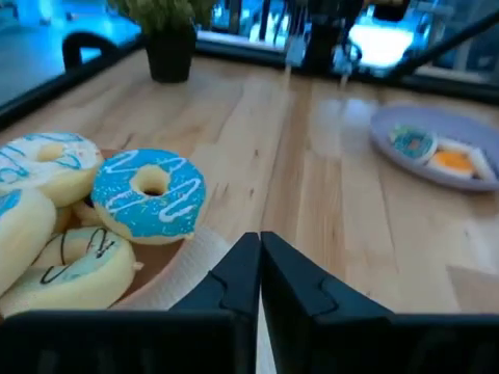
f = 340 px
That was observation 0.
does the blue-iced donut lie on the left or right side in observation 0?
left
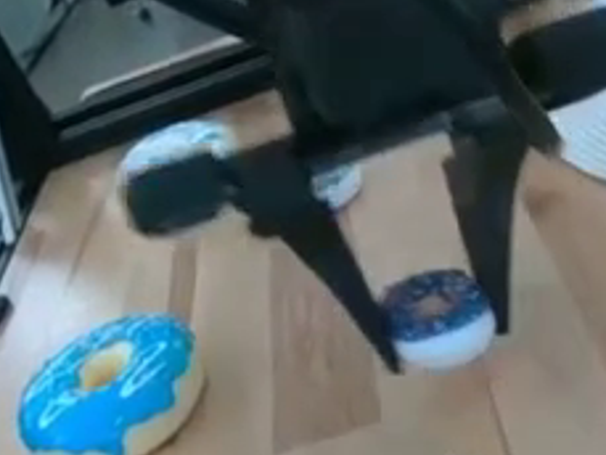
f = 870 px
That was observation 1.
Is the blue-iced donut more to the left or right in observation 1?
right
